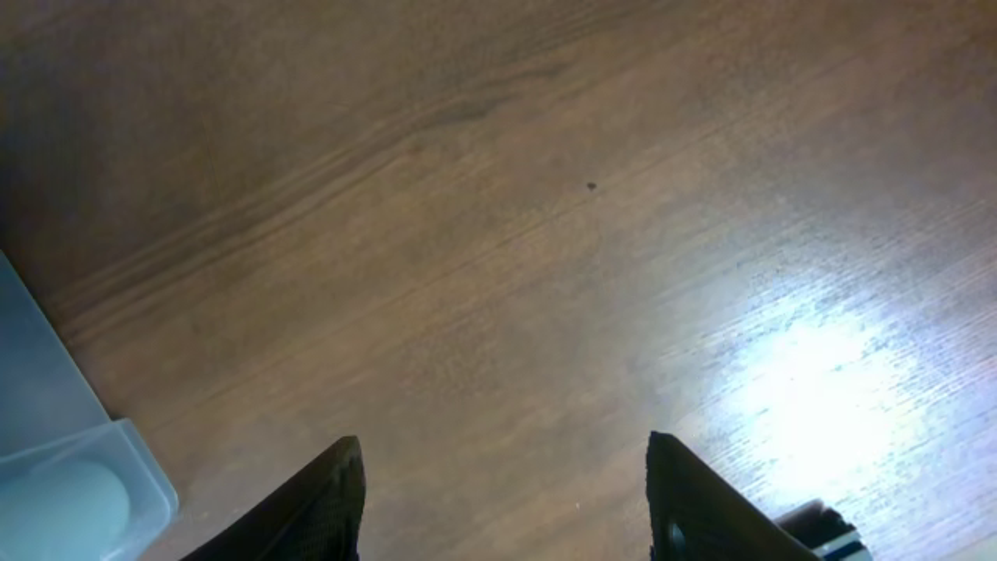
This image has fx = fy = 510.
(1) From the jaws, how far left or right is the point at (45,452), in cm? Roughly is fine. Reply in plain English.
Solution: 29 cm to the left, roughly.
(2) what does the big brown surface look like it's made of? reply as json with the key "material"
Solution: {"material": "wood"}
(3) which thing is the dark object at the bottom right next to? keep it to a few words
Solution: the right gripper finger
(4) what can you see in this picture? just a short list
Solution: brown surface, two black gripper fingers, pale bluish object, small black object
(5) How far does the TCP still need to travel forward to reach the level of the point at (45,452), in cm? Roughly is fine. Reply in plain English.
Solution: Still 17 cm.
